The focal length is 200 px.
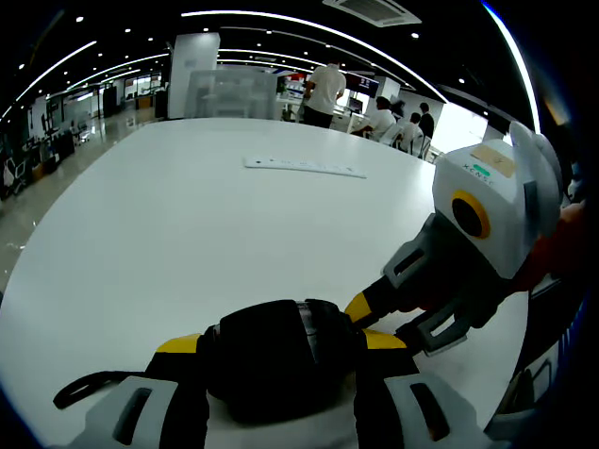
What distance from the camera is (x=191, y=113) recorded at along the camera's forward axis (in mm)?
807

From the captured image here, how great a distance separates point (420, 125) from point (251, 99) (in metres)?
3.247

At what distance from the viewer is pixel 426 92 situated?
438.3 centimetres

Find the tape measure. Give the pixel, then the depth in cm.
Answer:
(282, 357), 6.4 cm

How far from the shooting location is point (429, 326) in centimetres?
10.0

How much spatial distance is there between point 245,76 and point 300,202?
915 mm

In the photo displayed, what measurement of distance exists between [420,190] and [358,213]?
0.383m

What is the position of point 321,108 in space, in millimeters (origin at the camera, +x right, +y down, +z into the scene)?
(303, -1552, 2334)

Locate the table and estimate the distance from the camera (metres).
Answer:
[224, 224], 0.234 metres

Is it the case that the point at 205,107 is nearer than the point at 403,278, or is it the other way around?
the point at 403,278

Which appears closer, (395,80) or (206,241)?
(206,241)

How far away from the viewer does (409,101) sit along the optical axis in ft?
16.293

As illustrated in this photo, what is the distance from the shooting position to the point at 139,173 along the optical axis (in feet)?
0.953

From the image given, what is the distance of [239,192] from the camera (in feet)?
0.971

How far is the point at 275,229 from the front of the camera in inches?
9.79

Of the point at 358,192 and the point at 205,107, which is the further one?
the point at 205,107

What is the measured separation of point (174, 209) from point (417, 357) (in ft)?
1.123

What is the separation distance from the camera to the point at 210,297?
0.516 feet

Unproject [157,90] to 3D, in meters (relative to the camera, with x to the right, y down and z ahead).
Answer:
(-3.653, -3.664, 3.368)
